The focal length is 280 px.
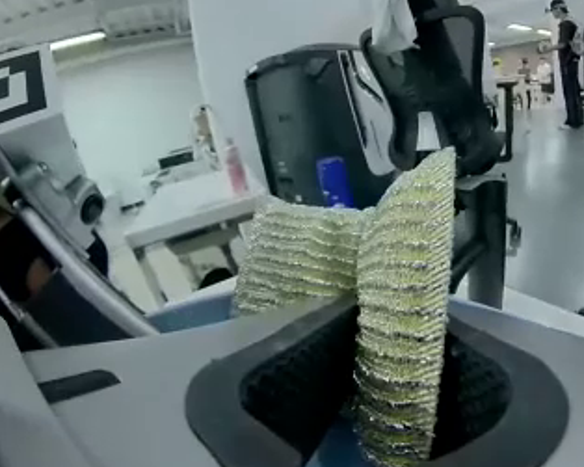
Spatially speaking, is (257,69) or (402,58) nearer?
(402,58)

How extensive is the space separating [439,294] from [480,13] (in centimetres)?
101.0

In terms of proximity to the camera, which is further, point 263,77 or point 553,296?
point 263,77

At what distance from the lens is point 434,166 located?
0.078 m

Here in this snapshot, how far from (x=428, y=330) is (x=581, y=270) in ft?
4.132

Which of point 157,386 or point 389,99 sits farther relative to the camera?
point 389,99

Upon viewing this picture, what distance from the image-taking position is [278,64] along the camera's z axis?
1252 mm

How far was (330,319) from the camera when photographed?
95 millimetres

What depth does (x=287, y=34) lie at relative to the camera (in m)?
1.628

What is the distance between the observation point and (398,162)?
1.124 m

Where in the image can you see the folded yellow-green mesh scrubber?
(398,294)

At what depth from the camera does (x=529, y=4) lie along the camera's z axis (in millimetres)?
2604

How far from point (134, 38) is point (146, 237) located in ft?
13.220

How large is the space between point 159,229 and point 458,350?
3.236 ft

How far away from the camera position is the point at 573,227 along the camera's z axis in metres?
0.931

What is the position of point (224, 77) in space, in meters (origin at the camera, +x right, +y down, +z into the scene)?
(-0.455, -0.902, 1.564)

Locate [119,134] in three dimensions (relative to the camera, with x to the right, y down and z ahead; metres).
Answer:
(-2.451, -1.210, 3.705)

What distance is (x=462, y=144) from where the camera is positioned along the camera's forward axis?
0.906 m
